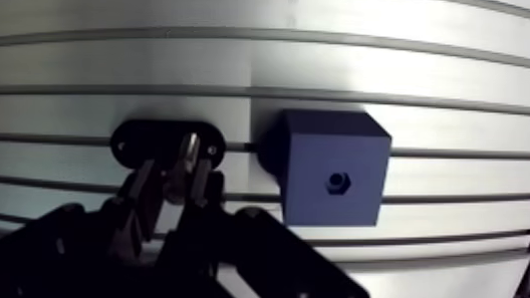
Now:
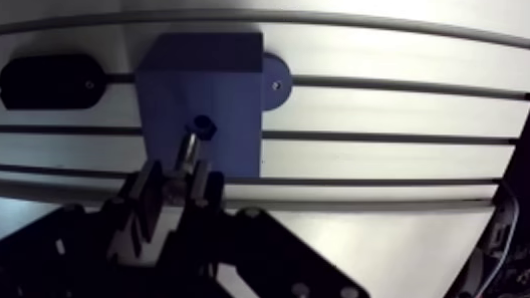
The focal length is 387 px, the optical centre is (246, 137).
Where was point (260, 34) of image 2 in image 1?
[366, 113]
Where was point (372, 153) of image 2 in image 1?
[439, 212]
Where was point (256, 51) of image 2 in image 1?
[372, 124]
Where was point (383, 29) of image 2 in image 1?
[452, 109]
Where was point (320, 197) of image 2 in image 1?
[395, 255]
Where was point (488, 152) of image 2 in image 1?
[524, 205]
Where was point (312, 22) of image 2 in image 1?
[401, 104]
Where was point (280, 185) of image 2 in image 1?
[363, 246]
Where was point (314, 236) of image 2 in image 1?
[387, 292]
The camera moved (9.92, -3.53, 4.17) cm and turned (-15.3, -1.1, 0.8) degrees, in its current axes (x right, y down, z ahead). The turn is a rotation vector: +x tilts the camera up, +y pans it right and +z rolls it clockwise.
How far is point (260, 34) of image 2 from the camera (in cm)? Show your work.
Match in image 1: (366, 113)
Lens distortion: small
With the camera's turn undone = (366, 113) rotated by (15.3, 1.1, -0.8) degrees = (380, 2)
Shift in x = 380 - 260 = 120 px
Pixels from centre = 380 - 246 = 134 px
Depth = (focal length × move right - pixels from centre × move ahead) / shift = (387 × 9.92 - 134 × 4.17) / 120 = (3839.04 - 558.78) / 120 = 3280.26 / 120 = 27.3 cm
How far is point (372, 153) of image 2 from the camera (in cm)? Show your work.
Match in image 1: (439, 212)
Lens distortion: too large to triangulate
Depth ≈ 32.4 cm
